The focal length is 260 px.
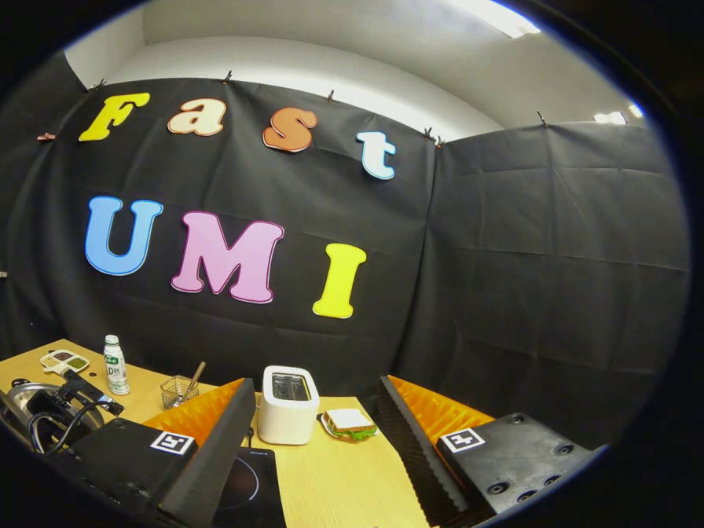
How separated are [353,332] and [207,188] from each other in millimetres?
874

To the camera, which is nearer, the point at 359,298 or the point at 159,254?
the point at 159,254

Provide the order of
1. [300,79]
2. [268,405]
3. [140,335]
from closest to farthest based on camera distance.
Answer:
[268,405] → [140,335] → [300,79]

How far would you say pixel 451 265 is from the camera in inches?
41.14

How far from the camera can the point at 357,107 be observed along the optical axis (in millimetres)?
1150

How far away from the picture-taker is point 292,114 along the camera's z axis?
38.91 inches

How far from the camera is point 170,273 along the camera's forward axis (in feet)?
2.447

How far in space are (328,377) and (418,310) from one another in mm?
494

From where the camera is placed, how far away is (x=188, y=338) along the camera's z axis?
755mm

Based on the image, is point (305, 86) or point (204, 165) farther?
point (305, 86)

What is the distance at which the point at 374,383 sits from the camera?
1.023m

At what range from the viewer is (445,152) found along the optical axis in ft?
4.058

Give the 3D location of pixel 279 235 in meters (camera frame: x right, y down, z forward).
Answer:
(-0.270, -0.123, 0.914)

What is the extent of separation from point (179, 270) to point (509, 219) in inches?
50.90

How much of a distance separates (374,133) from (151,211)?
1092 millimetres

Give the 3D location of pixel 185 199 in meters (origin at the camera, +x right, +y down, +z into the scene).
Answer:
(-0.615, -0.282, 0.777)

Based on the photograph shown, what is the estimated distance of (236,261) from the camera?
0.846 meters
